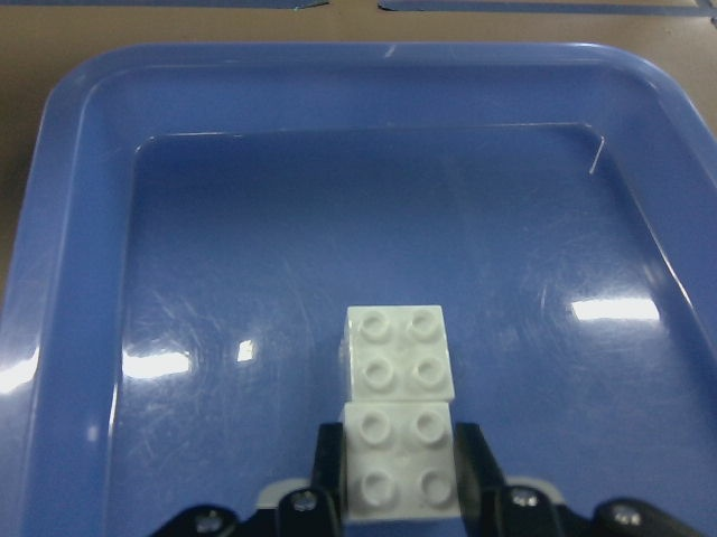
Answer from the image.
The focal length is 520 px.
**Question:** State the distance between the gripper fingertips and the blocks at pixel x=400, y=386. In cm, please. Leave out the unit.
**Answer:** 2.3

